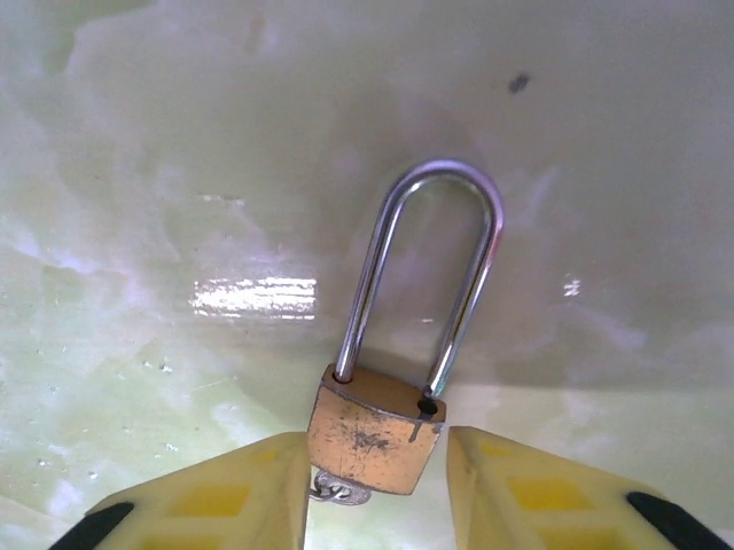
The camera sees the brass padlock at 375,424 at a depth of 4.0in.
